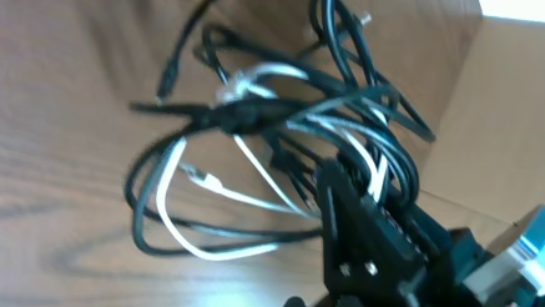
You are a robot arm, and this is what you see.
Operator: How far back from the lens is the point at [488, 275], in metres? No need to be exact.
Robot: 0.16 metres from the camera.
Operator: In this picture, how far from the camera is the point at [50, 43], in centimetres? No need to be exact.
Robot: The point at [50, 43] sits about 27 centimetres away.
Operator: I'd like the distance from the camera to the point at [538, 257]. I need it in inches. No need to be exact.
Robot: Its depth is about 6 inches.
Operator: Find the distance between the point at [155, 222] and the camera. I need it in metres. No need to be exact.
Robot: The point at [155, 222] sits about 0.37 metres away.
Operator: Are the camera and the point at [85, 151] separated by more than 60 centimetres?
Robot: No
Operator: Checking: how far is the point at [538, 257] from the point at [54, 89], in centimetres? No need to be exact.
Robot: Just about 29 centimetres.
